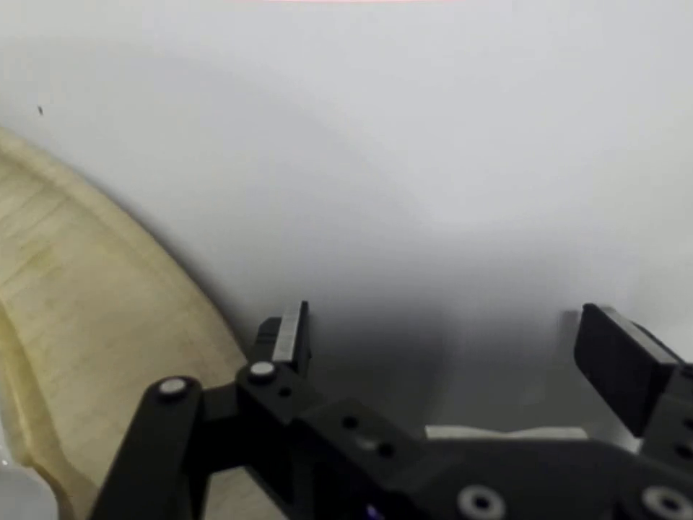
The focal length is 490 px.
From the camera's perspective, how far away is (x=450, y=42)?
0.478ft

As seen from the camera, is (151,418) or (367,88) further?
(367,88)

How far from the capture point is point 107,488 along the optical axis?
0.078 m

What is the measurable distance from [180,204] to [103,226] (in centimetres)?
2.6

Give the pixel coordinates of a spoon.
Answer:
(16, 495)

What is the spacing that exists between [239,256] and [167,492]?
10.6 centimetres

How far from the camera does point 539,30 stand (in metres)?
0.143

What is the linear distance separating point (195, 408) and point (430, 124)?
106 mm

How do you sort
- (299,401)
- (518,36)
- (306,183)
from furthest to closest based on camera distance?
(306,183)
(518,36)
(299,401)

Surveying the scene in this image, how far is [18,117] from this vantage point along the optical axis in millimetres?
164

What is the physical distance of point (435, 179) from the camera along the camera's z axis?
0.159 m

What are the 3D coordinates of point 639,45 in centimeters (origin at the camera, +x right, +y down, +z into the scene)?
(8.4, -6.2, 14.2)

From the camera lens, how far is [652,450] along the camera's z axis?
0.083 meters

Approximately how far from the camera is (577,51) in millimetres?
144

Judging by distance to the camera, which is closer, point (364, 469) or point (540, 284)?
point (364, 469)

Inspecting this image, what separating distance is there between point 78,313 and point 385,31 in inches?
5.41

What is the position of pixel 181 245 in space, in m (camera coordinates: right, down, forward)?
(-0.059, -0.005, 0.177)

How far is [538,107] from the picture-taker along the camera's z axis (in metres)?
0.150
